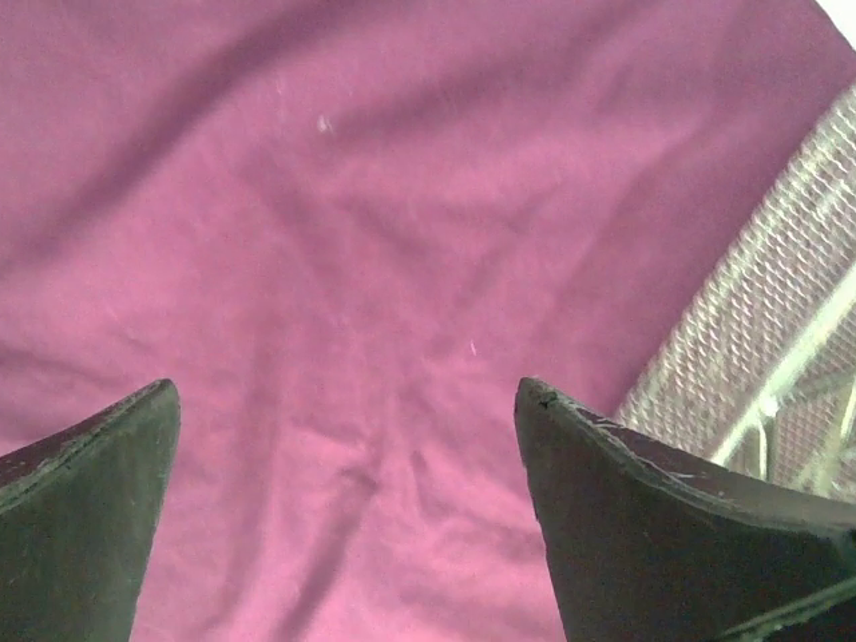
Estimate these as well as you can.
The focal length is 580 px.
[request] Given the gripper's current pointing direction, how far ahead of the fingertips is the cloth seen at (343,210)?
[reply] Looks like 0.107 m.
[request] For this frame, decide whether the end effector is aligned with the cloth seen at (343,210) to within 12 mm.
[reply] no
